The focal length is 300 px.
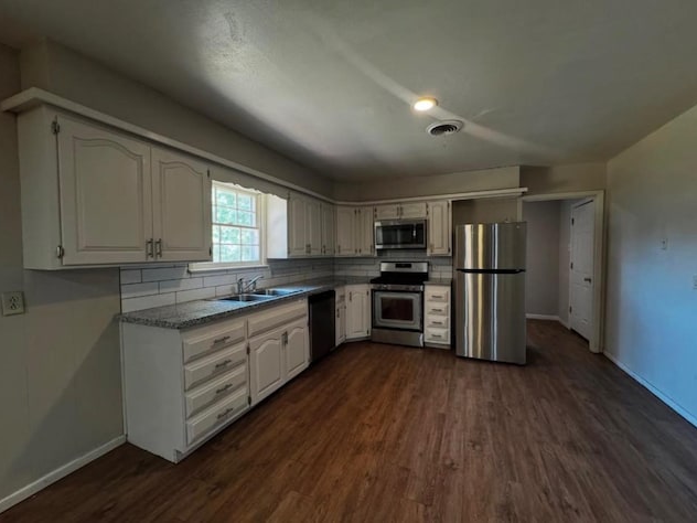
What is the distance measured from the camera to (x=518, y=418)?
7.98 ft

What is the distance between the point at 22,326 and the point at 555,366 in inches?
182

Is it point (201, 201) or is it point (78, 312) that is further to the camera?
point (201, 201)

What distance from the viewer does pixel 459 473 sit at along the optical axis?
72.5 inches

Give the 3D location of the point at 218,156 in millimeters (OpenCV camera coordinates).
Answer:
(-1116, -907, 2590)

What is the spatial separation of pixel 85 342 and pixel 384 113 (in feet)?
8.63

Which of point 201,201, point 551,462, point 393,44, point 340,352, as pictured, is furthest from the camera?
point 340,352

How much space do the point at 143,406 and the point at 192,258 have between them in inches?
41.6

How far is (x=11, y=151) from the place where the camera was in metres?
1.62

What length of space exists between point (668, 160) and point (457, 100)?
210 centimetres

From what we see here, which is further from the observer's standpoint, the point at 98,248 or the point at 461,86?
the point at 461,86

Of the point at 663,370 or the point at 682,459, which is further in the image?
the point at 663,370

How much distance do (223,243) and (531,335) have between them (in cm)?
463

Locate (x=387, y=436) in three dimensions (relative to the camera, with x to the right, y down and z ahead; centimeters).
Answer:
(29, 128, 221)

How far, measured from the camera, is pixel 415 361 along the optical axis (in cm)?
368

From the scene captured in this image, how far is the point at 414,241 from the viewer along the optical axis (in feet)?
14.0

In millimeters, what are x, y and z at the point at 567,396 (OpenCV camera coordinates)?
(2016, 1244, 2781)

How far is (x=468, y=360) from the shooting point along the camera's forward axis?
12.3 feet

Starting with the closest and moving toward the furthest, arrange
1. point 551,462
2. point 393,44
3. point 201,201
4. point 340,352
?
point 393,44 → point 551,462 → point 201,201 → point 340,352

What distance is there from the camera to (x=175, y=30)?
1.50 m

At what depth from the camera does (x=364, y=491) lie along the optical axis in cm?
171

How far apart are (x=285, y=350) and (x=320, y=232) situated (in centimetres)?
181

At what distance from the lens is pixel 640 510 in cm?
158
